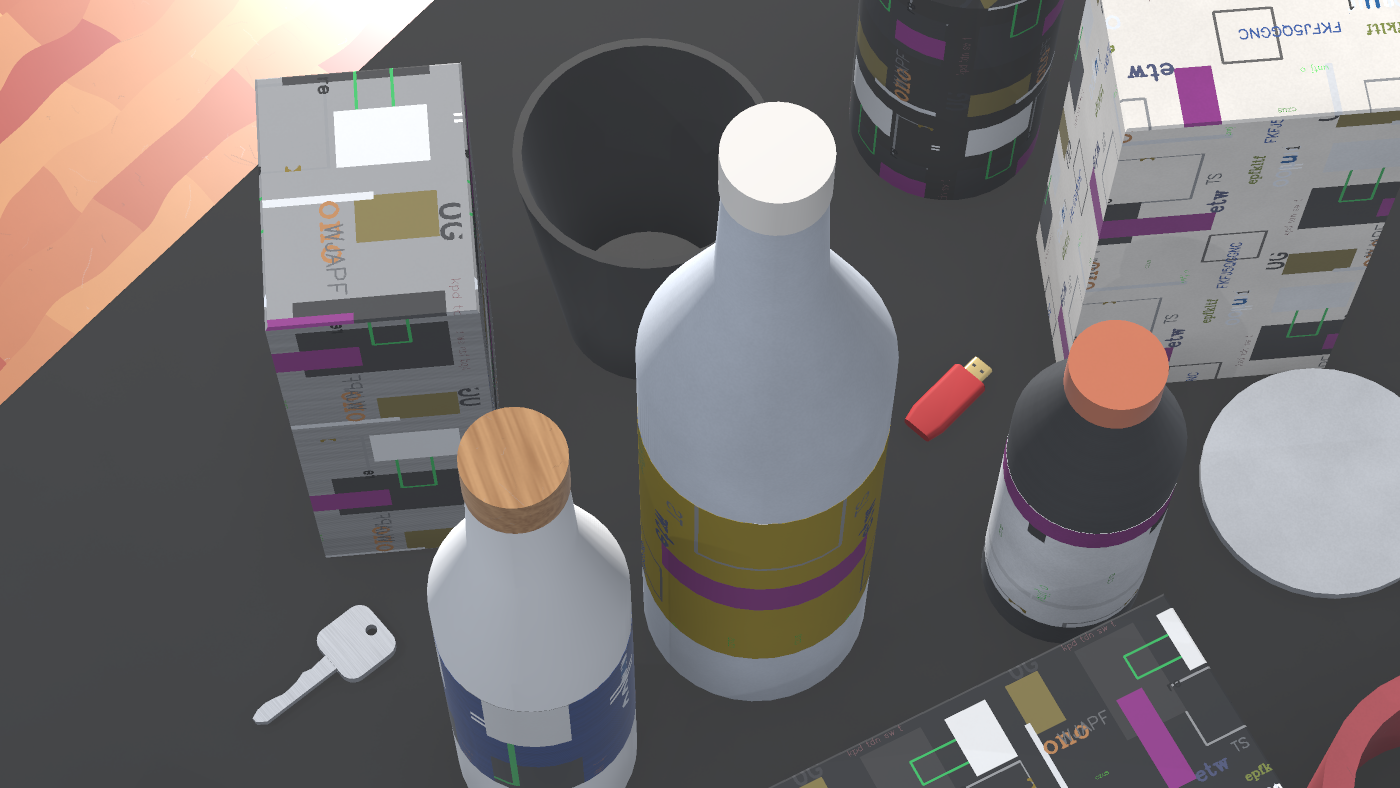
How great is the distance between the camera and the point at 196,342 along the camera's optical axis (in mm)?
1107

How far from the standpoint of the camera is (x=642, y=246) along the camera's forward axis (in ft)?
3.675

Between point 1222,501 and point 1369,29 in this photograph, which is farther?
point 1222,501

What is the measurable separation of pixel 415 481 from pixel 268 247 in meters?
0.124

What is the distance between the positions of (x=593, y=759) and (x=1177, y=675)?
7.24 inches

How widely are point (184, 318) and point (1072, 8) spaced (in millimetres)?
349

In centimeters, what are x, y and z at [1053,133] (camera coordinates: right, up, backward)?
(13.0, 9.6, -114.6)

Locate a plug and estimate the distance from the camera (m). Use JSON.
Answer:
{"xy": [948, 399], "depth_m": 1.092}

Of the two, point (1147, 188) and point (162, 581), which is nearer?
point (1147, 188)

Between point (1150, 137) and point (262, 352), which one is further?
point (262, 352)

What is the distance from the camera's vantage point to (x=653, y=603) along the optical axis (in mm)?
1027

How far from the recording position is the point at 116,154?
6.261 ft

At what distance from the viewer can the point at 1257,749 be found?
94.8 centimetres

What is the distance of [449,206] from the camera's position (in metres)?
0.933

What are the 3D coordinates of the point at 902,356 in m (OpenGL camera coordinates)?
(0.072, 0.013, -1.106)

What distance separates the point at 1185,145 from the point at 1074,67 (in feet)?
0.259

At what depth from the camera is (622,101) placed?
1058 mm

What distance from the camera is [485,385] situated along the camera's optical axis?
96.2cm

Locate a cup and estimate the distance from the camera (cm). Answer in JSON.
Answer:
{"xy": [624, 179], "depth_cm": 109.4}
